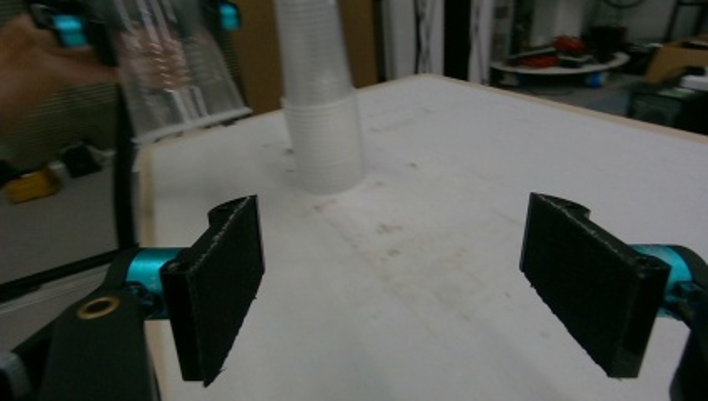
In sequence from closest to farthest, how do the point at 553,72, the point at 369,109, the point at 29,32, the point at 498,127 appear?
the point at 29,32, the point at 498,127, the point at 369,109, the point at 553,72

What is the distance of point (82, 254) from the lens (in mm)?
1604

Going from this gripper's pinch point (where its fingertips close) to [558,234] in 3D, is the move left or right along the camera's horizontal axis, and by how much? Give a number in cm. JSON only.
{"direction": "right", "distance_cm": 3.9}

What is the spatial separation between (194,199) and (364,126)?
24.4cm

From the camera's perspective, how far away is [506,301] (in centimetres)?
21.8

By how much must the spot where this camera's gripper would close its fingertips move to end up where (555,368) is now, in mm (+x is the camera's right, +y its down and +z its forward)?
(91, 77, 67)

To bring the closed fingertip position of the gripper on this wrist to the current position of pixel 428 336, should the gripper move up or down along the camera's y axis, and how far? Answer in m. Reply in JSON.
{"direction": "down", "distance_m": 0.070}

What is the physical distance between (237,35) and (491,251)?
1.658 metres

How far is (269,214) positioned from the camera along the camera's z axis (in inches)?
13.16

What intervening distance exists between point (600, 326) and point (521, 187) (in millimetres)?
272

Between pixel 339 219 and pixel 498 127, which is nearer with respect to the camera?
pixel 339 219

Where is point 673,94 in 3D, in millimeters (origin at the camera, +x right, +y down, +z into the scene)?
(1022, -337, 1150)

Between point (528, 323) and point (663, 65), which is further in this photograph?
point (663, 65)

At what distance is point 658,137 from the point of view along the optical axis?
375 mm

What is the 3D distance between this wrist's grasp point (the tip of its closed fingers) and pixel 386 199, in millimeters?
222

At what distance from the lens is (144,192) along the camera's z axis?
0.402 m

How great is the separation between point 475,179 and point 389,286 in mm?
159

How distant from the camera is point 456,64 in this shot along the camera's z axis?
148.0 centimetres

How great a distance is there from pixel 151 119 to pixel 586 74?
8.282 feet

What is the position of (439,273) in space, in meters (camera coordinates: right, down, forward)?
(0.058, 0.049, 0.245)

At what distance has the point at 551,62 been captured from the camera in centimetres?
220.8

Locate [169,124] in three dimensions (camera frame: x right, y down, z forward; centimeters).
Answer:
(-9.9, -4.1, 19.5)

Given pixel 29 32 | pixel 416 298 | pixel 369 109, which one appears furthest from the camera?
pixel 369 109

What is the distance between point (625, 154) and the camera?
13.92 inches

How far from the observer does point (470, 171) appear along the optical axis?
359 millimetres

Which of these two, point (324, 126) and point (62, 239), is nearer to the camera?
point (324, 126)

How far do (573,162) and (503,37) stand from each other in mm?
2565
